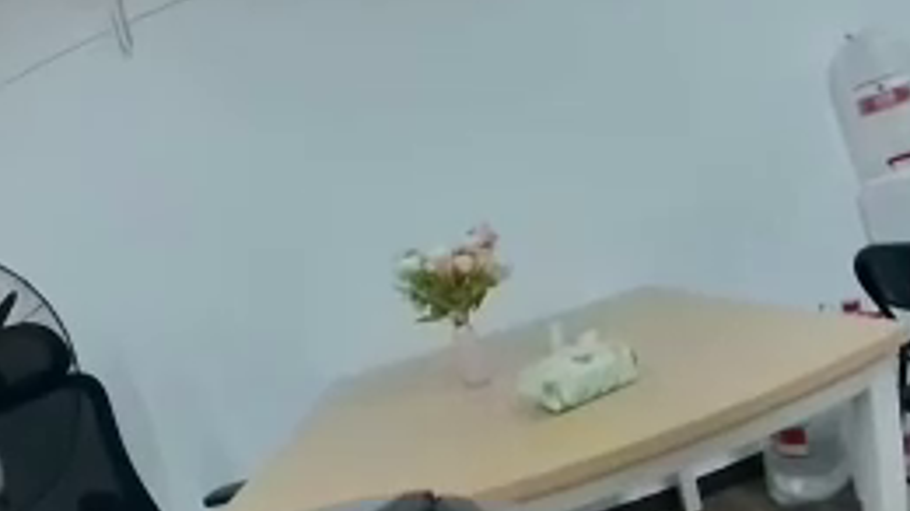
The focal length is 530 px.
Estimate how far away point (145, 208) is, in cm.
157.2
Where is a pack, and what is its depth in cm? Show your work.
Location: (579, 379)
Edge pixels: (520, 390), (623, 346)
Apparent size = sqrt((623 - 520)^2 + (390 - 346)^2) = 112 px
True size: about 16.7 cm
Depth = focal length * true size / apparent size = 530 * 16.7 / 112 = 79.0 cm
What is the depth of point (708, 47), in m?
1.56
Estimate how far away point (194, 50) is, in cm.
158.2
